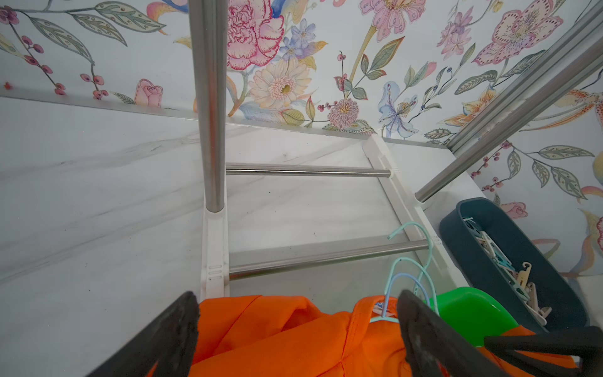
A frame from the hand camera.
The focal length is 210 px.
Compared with point 200,71, is point 511,78 closer to the camera?
no
So how far away from us is point 278,161 in this picture?
It's 17.2 in away.
How far does the camera sit from point 343,124?
I'd say 23.7 in.
Camera-to-point 359,113 range?
Its depth is about 23.2 in.
Q: distance between point 343,124 and point 511,78?
Around 18.9 in.
how far is it point 135,323 to point 200,71
That's roughly 10.1 in.
Tell me the distance between the camera and point 338,222.
It's roughly 15.6 in from the lens.
